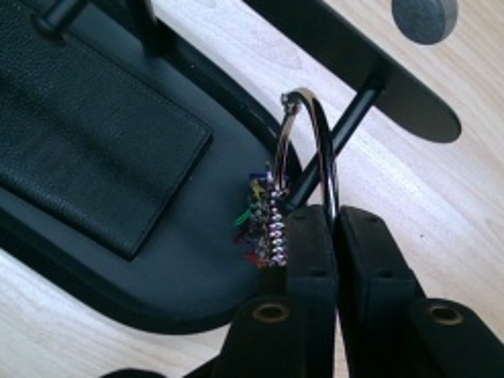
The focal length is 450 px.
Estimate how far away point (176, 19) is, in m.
0.28
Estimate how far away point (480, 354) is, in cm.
6.3
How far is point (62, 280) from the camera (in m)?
0.28
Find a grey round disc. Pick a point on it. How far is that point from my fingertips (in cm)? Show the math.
Where the fingertips would meet: at (330, 254), depth: about 11.2 cm
Grey round disc: at (423, 11), depth: about 31.0 cm
Forward = object depth - fingertip depth = 31.0 - 11.2 = 19.8 cm
Right of the fingertips: about 8.1 cm
Down from the fingertips: about -15.9 cm
Distance = sqrt(forward^2 + right^2 + down^2) = sqrt(19.8^2 + 8.1^2 + (-15.9)^2) = 26.7 cm
